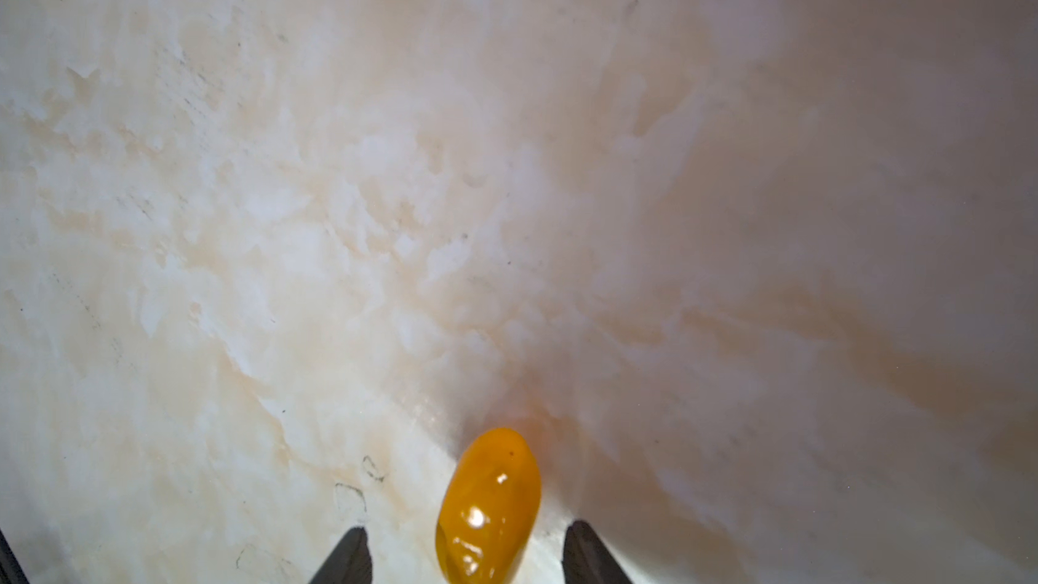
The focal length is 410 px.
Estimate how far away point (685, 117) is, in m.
0.09
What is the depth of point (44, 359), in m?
0.22
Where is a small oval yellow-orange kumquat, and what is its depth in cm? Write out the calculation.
Pixel: (488, 514)
Opposite edges: (443, 497), (532, 528)
Size in the image = √((532 − 443)² + (528 − 497)²) = 94 px
True size ≈ 2.1 cm
Depth = focal length × true size / size in the image = 410 × 2.1 / 94 = 9.2 cm
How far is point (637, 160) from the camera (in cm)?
9.2
